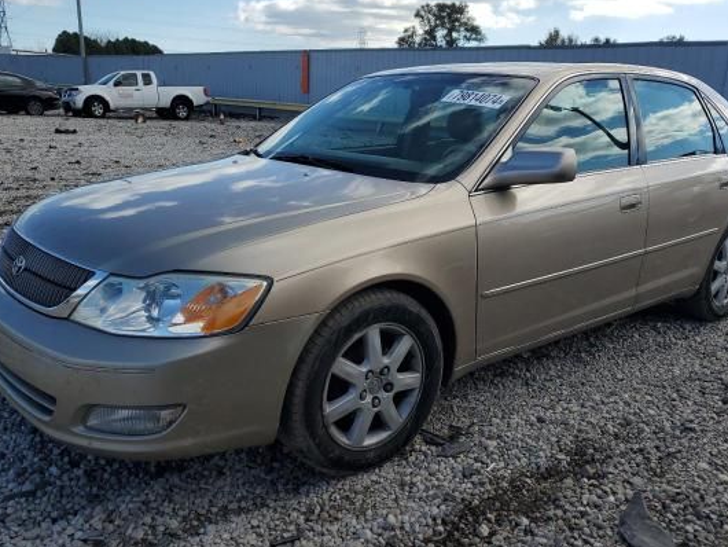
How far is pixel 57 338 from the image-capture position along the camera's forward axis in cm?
238

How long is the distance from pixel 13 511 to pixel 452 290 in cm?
185

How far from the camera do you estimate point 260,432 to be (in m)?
2.50

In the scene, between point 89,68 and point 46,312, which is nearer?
point 46,312

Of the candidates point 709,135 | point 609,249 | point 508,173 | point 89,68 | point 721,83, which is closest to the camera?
point 508,173

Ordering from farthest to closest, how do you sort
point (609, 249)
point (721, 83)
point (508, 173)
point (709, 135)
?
point (721, 83), point (709, 135), point (609, 249), point (508, 173)

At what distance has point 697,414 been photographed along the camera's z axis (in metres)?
3.43

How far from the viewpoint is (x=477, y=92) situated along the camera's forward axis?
3.47 m

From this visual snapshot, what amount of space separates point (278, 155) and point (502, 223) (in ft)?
4.23

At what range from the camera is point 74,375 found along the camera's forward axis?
231cm

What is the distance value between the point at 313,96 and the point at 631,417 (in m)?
24.8

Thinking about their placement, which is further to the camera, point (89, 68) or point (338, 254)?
point (89, 68)

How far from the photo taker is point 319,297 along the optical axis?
248cm

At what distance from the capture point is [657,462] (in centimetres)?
298

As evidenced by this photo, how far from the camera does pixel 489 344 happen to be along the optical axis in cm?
318

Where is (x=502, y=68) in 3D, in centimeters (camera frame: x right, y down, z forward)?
(74, -111, 374)

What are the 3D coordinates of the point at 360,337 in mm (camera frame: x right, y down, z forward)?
(-12, 243, 2665)

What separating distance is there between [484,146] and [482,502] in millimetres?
1527

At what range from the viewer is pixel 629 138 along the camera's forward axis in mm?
3808

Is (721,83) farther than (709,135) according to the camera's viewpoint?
Yes

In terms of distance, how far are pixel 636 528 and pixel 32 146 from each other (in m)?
14.1

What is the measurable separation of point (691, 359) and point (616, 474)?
61.4 inches

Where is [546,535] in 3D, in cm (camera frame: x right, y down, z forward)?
(66, 94, 250)
